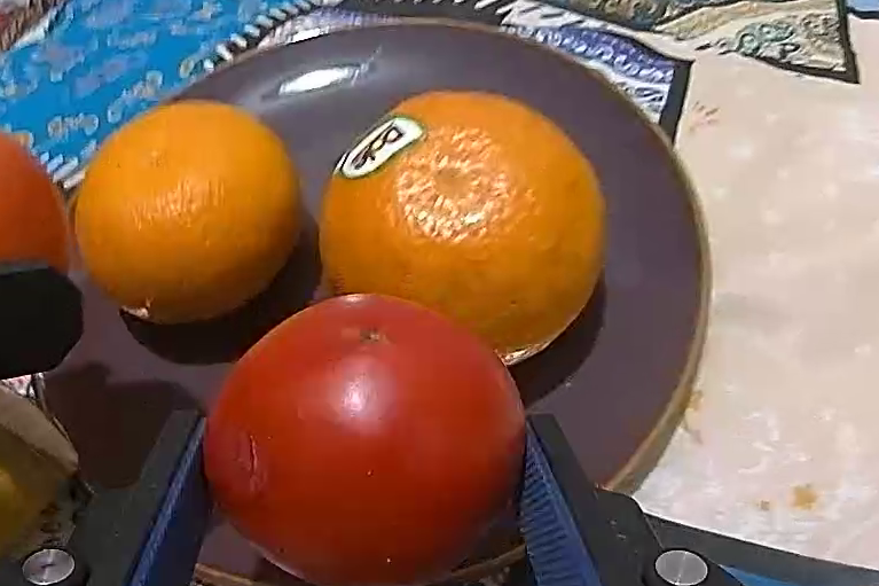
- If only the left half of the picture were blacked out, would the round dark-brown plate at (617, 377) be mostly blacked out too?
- No.
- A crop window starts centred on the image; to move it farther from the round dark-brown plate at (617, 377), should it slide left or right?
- Left.
